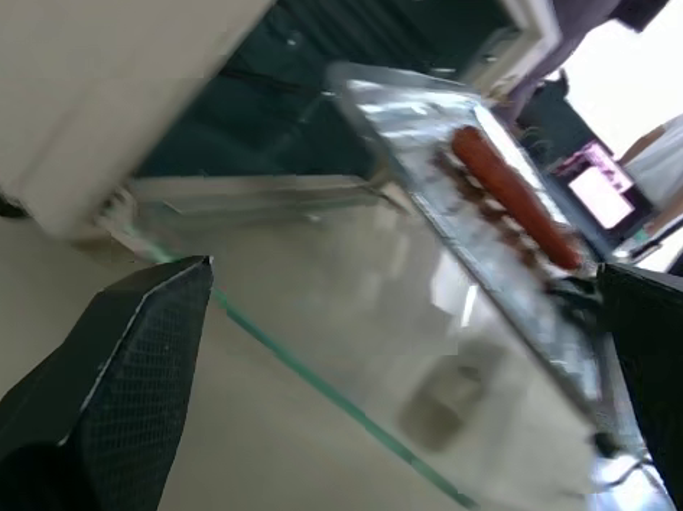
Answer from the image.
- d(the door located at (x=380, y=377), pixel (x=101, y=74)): 19.7 centimeters
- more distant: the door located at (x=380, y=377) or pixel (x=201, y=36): the door located at (x=380, y=377)
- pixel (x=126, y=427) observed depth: 6.9 centimeters
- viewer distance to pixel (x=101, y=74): 15.7 centimeters
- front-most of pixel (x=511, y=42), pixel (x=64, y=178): pixel (x=64, y=178)
